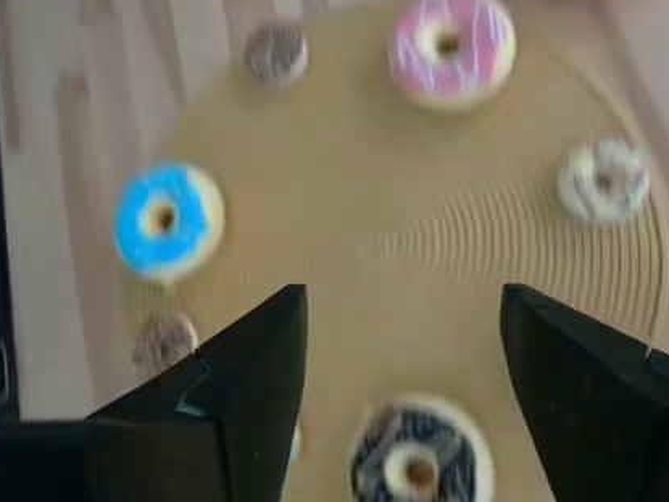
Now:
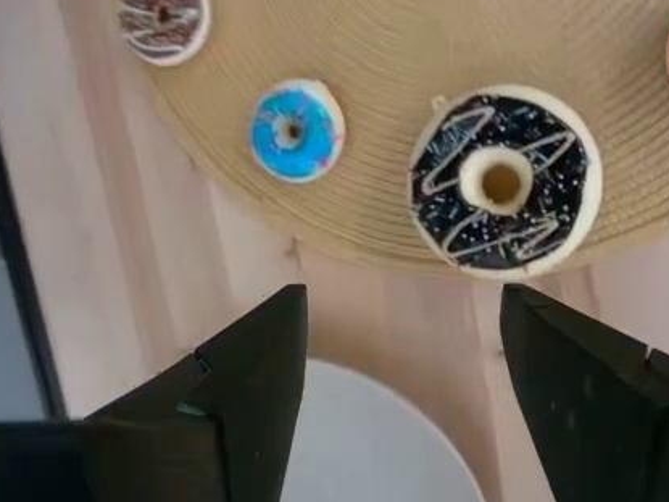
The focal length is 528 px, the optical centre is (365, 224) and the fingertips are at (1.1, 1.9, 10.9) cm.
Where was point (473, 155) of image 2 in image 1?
[394, 449]
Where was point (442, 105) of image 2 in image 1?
[368, 410]
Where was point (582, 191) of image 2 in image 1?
[476, 479]
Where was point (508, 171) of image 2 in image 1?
[423, 462]
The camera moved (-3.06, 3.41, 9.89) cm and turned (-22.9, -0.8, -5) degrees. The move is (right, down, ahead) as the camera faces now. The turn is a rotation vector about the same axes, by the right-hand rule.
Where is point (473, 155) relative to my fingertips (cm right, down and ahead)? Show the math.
In image 1: (394, 449)
Lens distortion: small
With the camera's turn undone = (394, 449) rotated by (22.9, 0.8, 5) degrees = (390, 228)
Shift in x = 390 − 473 = -83 px
Pixels from centre = 390 − 365 = 25 px
Depth = (focal length × move right − pixels from centre × move ahead) ÷ shift = (528 × (-3.06) − 25 × 9.89) ÷ (-83) = (-1615.68 − 247.25) ÷ (-83) = -1862.93 ÷ (-83) = 22.4 cm
Right of the camera = (x − centre x) × depth ÷ focal length = (473 − 365) × 22.4 ÷ 528 = 4.6 cm
Down from the camera = (y − centre y) × depth ÷ focal length = (155 − 224) × 22.4 ÷ 528 = -2.9 cm
Offset = (right, down, depth) − fingertips = (4.6, -2.9, 22.4) − (1.1, 1.9, 10.9) = (3.5, -4.8, 11.5) cm
Between the fingers? no
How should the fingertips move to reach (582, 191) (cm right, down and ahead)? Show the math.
In image 1: (476, 479)
Lens distortion: small
With the camera's turn undone = (476, 479) rotated by (22.9, 0.8, 5) degrees = (460, 259)
Shift in x = 460 − 582 = -122 px
Pixels from centre = 460 − 365 = 95 px
Depth = (focal length × move right − pixels from centre × move ahead) ÷ shift = (528 × (-3.06) − 95 × 9.89) ÷ (-122) = (-1615.68 − 939.55) ÷ (-122) = -2555.23 ÷ (-122) = 20.9 cm
Right of the camera = (x − centre x) × depth ÷ focal length = (582 − 365) × 20.9 ÷ 528 = 8.6 cm
Down from the camera = (y − centre y) × depth ÷ focal length = (191 − 224) × 20.9 ÷ 528 = -1.3 cm
Offset = (right, down, depth) − fingertips = (8.6, -1.3, 20.9) − (1.1, 1.9, 10.9) = (7.5, -3.2, 10.0) cm
Between the fingers? no
